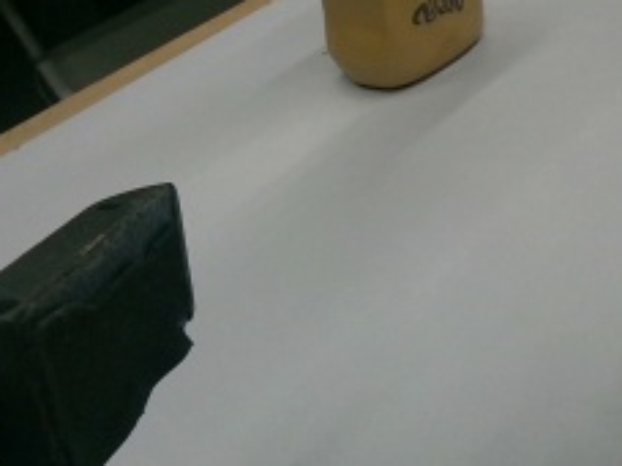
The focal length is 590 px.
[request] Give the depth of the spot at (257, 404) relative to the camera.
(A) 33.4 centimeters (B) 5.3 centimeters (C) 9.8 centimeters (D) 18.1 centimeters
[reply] (D) 18.1 centimeters
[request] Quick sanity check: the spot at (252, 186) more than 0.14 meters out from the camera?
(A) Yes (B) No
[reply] (A) Yes
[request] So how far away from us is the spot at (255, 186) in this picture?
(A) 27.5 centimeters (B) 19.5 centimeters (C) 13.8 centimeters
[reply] (A) 27.5 centimeters
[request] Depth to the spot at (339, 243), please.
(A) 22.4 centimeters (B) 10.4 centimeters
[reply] (A) 22.4 centimeters
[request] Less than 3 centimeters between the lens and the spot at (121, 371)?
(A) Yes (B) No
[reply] (B) No
